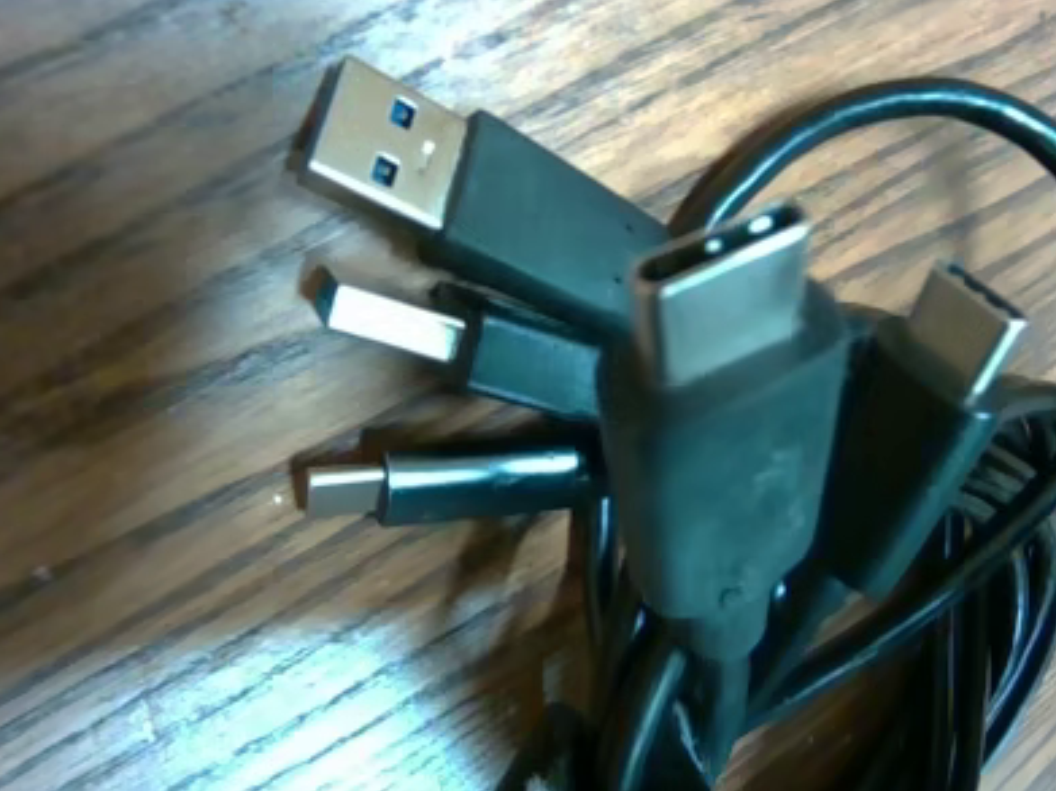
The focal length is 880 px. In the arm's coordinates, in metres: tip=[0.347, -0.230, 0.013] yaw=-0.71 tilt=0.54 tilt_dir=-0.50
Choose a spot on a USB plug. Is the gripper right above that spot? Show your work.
USB plug: pixel (530, 233)
Going straight down, the gripper lands at: (522, 645)
Gap right in the image ≈ -0.002 m
Gap up in the image ≈ 0.054 m
Image right, in the arm's axes = (cos(yaw), sin(yaw)) = (cos(-0.71), sin(-0.71)) = (0.758, -0.652)
Image up, in the arm's axes = (-sin(yaw), cos(yaw)) = (0.652, 0.758)
Move = gap right × image right + gap up × image up = -0.002 × (0.758, -0.652) + 0.054 × (0.652, 0.758) = (0.034, 0.042) m
New position = tip + move = (0.347, -0.230) + (0.034, 0.042) = (0.381, -0.188) m
Length of the move = √(0.034² + 0.042²) = 0.054 m
Lined up (within 0.02 m)? 0.054 ≥ 0.02, so no
